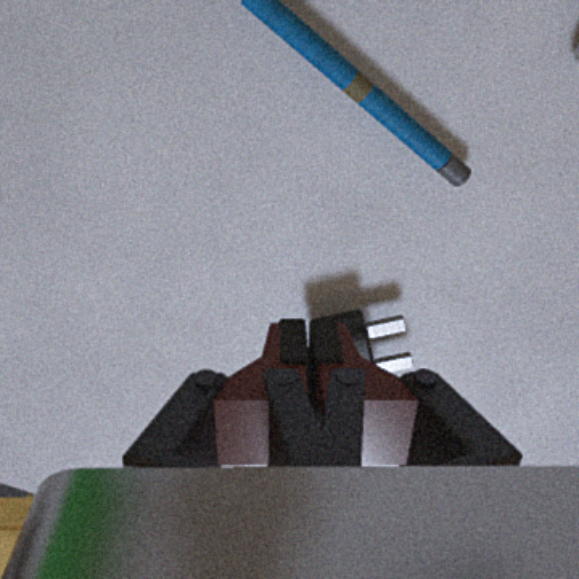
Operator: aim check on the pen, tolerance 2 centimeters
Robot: No.
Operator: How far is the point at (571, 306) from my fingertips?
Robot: 18.1 centimeters.
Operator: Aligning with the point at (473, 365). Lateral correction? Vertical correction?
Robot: Right 9.3 centimeters, then down 9.5 centimeters.
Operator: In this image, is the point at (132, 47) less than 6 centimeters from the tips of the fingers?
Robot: No.
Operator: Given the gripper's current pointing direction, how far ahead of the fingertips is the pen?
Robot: 10.2 centimeters.
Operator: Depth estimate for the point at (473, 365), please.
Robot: 28.2 centimeters.
